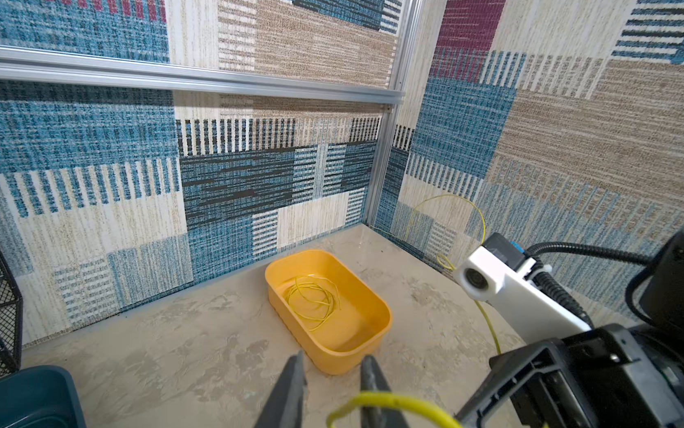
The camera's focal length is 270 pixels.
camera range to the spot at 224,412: 14.8 in
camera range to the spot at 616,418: 6.4 in
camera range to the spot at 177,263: 21.6 in
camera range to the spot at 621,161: 20.0 in
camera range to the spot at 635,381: 6.1 in
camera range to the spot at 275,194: 25.9 in
